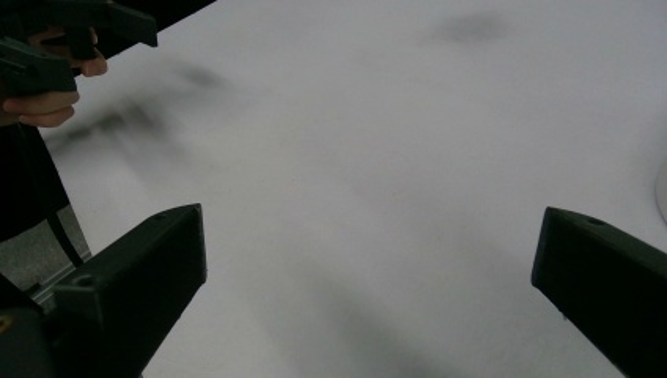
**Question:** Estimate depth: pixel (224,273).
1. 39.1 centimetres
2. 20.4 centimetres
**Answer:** 2.

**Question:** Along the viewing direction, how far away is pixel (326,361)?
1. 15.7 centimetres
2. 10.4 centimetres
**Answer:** 1.

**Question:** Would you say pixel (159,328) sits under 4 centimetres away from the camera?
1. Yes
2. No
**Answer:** 2.

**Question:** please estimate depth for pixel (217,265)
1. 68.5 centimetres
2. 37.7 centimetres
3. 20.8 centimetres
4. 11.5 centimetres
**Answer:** 3.

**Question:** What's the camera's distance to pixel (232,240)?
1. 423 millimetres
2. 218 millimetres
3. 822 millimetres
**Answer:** 2.

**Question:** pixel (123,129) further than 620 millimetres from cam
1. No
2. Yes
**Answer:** 1.

